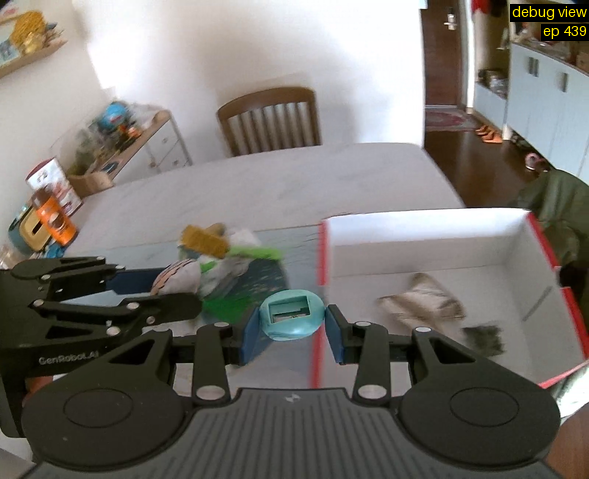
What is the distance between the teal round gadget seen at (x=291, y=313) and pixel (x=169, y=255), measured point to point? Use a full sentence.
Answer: Taking depth into account, the teal round gadget seen at (x=291, y=313) and pixel (x=169, y=255) are 423 mm apart.
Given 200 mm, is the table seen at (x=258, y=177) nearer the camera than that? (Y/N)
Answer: N
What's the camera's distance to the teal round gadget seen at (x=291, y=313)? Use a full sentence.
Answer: Judging by eye, the teal round gadget seen at (x=291, y=313) is 143 mm from the camera.
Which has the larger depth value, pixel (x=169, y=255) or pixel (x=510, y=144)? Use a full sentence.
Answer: Of pixel (x=169, y=255) and pixel (x=510, y=144), the one with the larger depth is pixel (x=510, y=144).
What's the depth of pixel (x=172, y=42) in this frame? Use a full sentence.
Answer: From the lens, pixel (x=172, y=42) is about 950 mm away.
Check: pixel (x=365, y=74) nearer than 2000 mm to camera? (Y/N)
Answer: Y
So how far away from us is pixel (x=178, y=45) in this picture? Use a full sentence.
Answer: The camera sees pixel (x=178, y=45) at a depth of 964 mm.
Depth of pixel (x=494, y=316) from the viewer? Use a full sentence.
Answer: The distance between the camera and pixel (x=494, y=316) comes out to 282 mm.
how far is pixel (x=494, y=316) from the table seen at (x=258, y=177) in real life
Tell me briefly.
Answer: Straight-line distance, the table seen at (x=258, y=177) to pixel (x=494, y=316): 541 mm.
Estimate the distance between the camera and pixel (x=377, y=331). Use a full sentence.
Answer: The range from the camera to pixel (x=377, y=331) is 92 mm.
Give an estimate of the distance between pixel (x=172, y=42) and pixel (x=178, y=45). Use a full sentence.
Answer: A straight line from pixel (x=172, y=42) to pixel (x=178, y=45) would be 36 mm long.
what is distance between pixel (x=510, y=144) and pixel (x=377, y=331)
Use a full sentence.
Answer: Pixel (x=510, y=144) and pixel (x=377, y=331) are 2809 mm apart.
